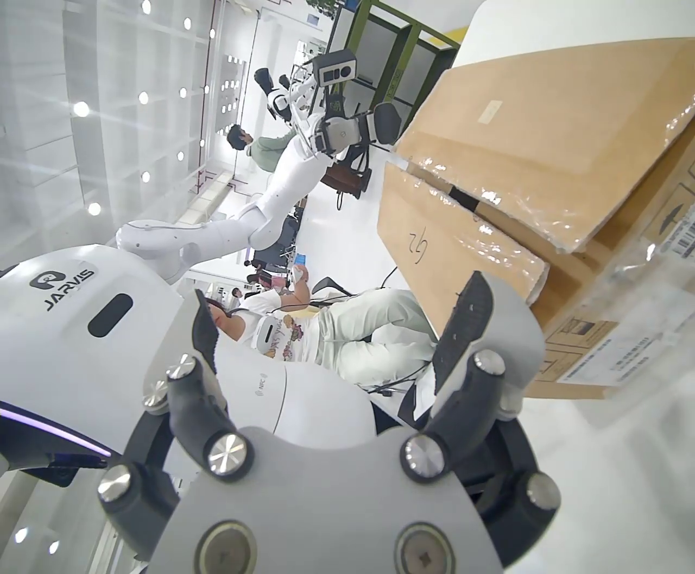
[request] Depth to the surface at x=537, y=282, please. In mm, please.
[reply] 134 mm
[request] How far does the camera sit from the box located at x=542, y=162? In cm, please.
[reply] 15.2 cm
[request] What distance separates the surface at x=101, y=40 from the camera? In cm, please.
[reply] 322.0 cm
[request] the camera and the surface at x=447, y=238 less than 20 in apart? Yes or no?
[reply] yes
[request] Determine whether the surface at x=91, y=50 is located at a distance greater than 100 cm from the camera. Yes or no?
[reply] yes
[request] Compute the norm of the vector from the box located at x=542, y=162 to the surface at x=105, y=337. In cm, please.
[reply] 45.4 cm
